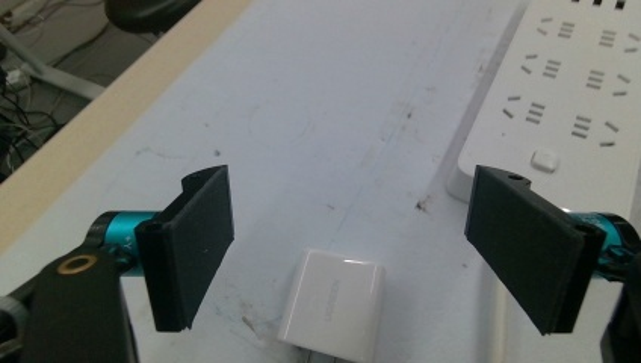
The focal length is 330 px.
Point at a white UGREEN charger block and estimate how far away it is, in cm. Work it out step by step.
Position in the image: (333, 310)
Endpoints: (291, 294), (378, 316)
Span in pixels = √((378 − 291)² + (316 − 294)²) = 90 px
Physical span ≈ 4.5 cm
Distance from the camera = focal length × physical span / span in pixels = 330 × 4.5 / 90 = 16.5 cm
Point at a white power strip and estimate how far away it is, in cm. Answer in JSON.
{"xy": [555, 132], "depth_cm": 19.3}
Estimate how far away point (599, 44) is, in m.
0.22
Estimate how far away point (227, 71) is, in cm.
30.2
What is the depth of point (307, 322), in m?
0.16
